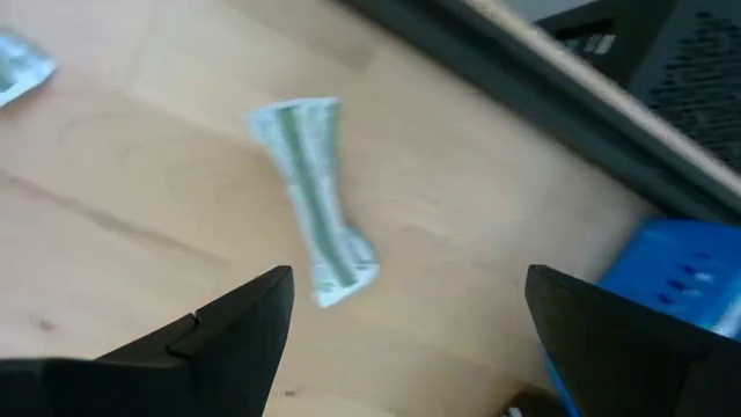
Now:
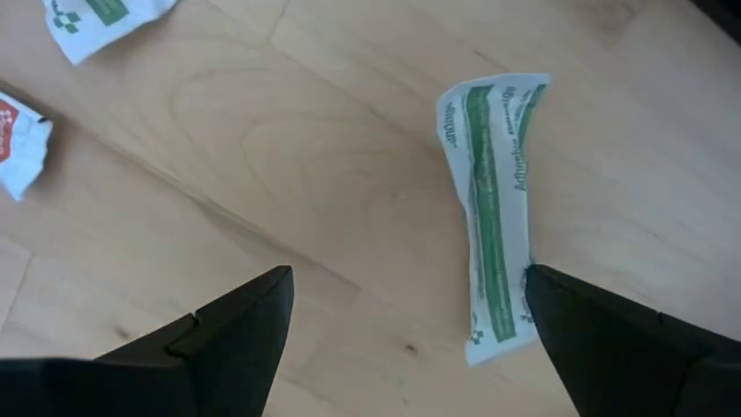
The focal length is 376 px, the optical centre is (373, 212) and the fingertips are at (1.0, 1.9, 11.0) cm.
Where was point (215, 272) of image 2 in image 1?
[114, 263]
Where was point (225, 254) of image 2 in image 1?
[120, 248]
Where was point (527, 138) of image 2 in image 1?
[333, 138]
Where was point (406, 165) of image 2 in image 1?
[242, 166]
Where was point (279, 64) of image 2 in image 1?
[136, 108]
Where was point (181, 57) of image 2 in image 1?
[63, 109]
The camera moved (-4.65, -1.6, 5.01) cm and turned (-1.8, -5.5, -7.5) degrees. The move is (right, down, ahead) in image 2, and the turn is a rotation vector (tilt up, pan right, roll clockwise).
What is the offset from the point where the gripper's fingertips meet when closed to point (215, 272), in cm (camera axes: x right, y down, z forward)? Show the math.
Same point in image 1: (114, 263)
Lens distortion: small
Corrected for the turn = (114, 263) rotated by (1.8, 5.5, 7.5) degrees = (161, 219)
Shift in x = 161 − 215 = -54 px
Pixels from centre = 161 − 373 = -212 px
Depth = (focal length × move right − pixels from centre × move ahead) / shift = (376 × (-4.65) − (-212) × 5.01) / (-54) = (-1748.4 − (-1062.12)) / (-54) = -686.28 / (-54) = 12.7 cm
Right of the camera = (x − centre x) × depth / focal length = (215 − 373) × 12.7 / 376 = -5.3 cm
Down from the camera = (y − centre y) × depth / focal length = (272 − 212) × 12.7 / 376 = 2.0 cm
From the fingertips = (right, down, depth) − fingertips = (-5.3, 2.0, 12.7) − (1.0, 1.9, 11.0) = (-6.3, 0.1, 1.7) cm
Would closing now pinch that exact spot? no
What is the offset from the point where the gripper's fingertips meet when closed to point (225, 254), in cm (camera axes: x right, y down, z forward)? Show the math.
Same point in image 1: (120, 248)
Lens distortion: small
Corrected for the turn = (120, 248) rotated by (1.8, 5.5, 7.5) degrees = (168, 205)
Shift in x = 168 − 225 = -57 px
Pixels from centre = 168 − 373 = -205 px
Depth = (focal length × move right − pixels from centre × move ahead) / shift = (376 × (-4.65) − (-205) × 5.01) / (-57) = (-1748.4 − (-1027.05)) / (-57) = -721.35 / (-57) = 12.7 cm
Right of the camera = (x − centre x) × depth / focal length = (225 − 373) × 12.7 / 376 = -5.0 cm
Down from the camera = (y − centre y) × depth / focal length = (254 − 212) × 12.7 / 376 = 1.4 cm
From the fingertips = (right, down, depth) − fingertips = (-5.0, 1.4, 12.7) − (1.0, 1.9, 11.0) = (-6.0, -0.5, 1.7) cm
Would closing now pinch that exact spot? no
